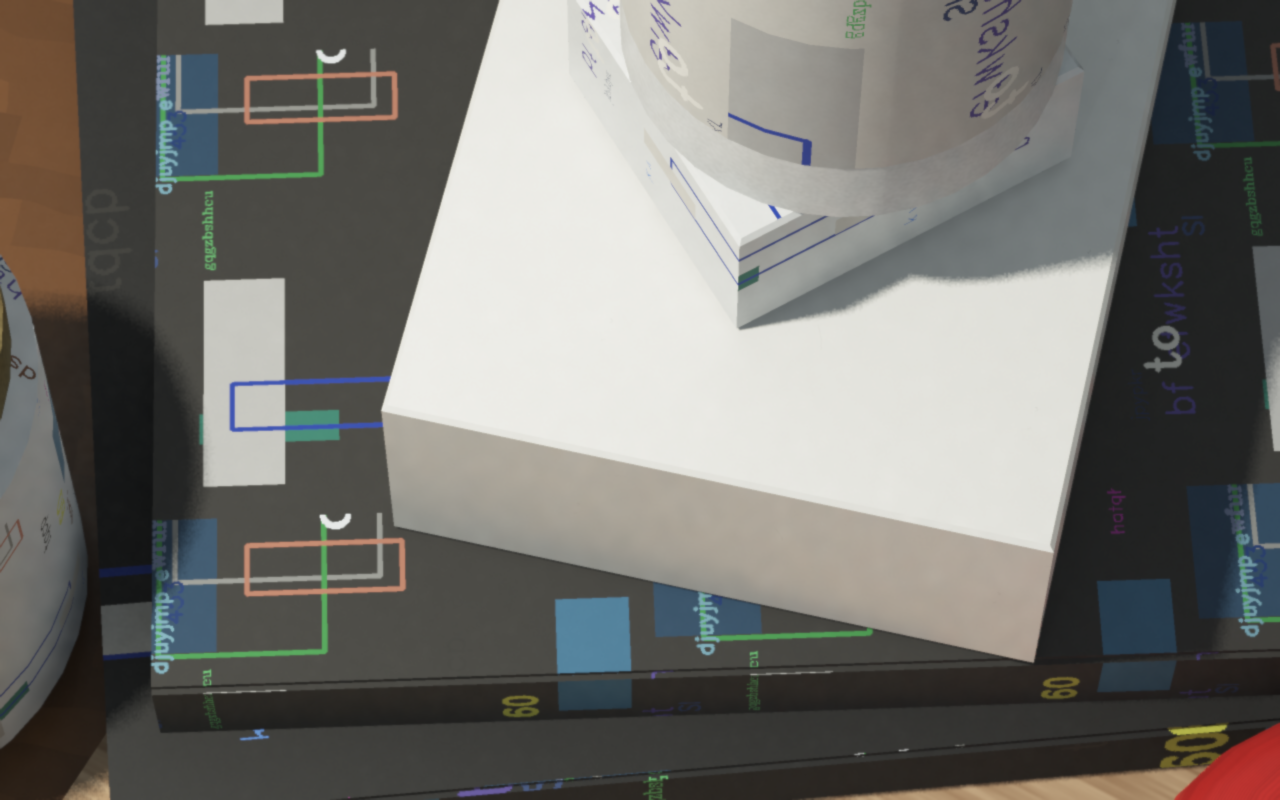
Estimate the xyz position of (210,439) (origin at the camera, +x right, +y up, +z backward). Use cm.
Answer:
(-7.1, -0.6, -79.2)

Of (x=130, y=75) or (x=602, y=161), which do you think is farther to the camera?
(x=130, y=75)

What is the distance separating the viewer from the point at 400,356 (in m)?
0.750

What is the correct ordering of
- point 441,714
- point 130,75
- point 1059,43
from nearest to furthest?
point 1059,43 < point 441,714 < point 130,75

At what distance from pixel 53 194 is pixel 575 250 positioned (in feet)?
0.434

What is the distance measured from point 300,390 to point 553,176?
0.063 metres

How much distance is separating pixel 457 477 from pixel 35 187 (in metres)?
0.129

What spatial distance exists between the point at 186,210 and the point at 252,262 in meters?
0.015

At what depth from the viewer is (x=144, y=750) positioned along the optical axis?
78.6cm

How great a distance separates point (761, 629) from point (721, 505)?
36mm

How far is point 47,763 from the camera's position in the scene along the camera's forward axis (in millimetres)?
802

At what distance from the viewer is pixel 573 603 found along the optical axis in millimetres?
779

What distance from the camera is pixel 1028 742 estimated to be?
0.787 metres

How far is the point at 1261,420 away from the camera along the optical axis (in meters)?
0.793

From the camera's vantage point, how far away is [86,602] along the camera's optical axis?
81.6 cm

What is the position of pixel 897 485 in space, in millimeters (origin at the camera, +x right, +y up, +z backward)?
(39, -13, -739)

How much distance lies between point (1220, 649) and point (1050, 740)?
3.3 centimetres

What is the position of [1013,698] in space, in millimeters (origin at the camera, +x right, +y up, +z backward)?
(61, -49, -787)

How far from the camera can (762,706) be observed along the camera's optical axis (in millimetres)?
786

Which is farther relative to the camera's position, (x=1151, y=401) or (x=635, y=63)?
(x=1151, y=401)

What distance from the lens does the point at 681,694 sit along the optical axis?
780mm

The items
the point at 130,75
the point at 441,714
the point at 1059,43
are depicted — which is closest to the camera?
the point at 1059,43
